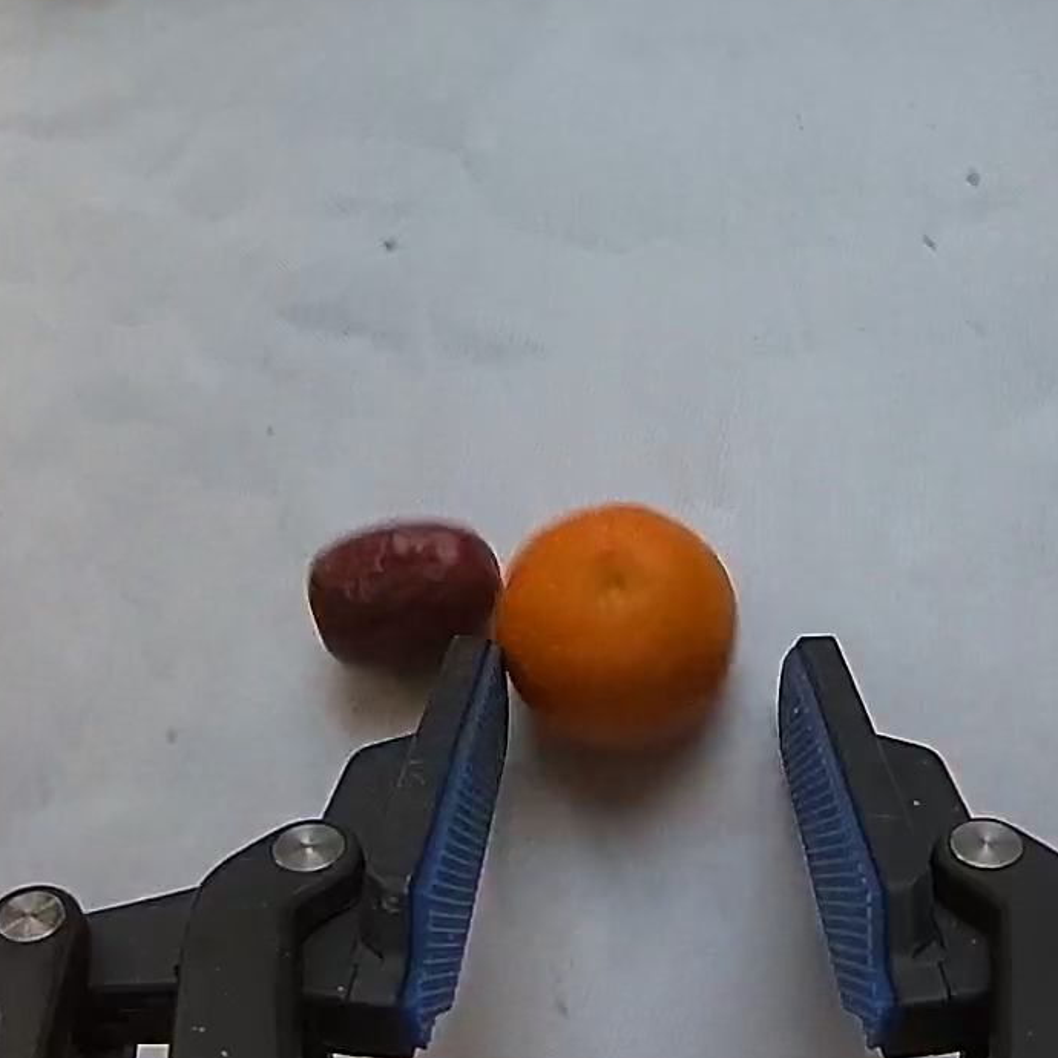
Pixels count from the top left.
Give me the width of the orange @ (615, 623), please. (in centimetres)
3.0 centimetres

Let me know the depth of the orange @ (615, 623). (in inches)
4.4 inches

